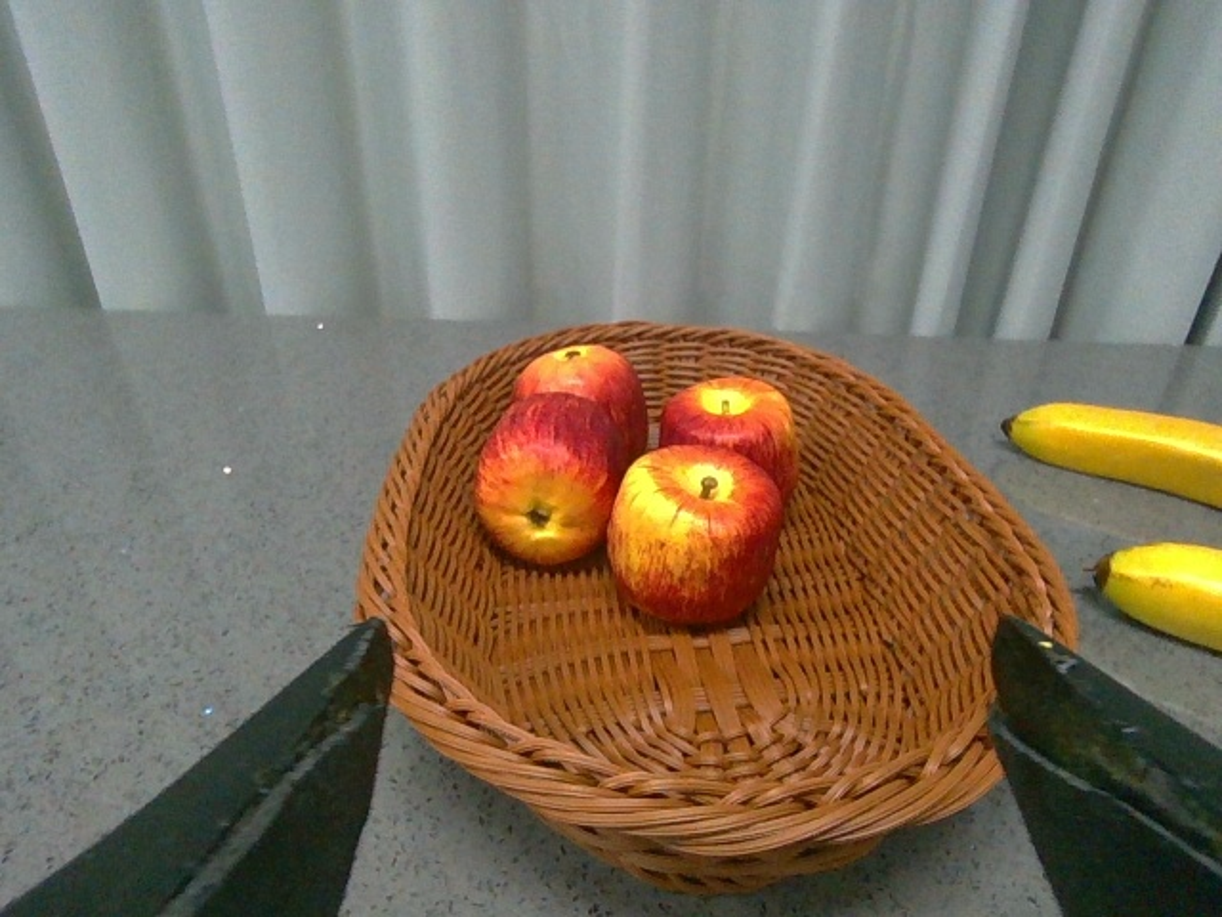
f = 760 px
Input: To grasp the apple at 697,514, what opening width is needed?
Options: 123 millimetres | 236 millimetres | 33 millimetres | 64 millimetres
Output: 64 millimetres
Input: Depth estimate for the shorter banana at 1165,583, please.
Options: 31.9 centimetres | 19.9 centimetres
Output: 31.9 centimetres
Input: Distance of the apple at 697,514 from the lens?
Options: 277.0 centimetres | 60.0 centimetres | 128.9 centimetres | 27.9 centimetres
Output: 27.9 centimetres
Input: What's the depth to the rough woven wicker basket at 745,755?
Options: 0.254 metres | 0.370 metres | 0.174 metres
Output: 0.254 metres
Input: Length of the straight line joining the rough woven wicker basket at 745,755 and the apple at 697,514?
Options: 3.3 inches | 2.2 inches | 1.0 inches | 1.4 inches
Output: 3.3 inches
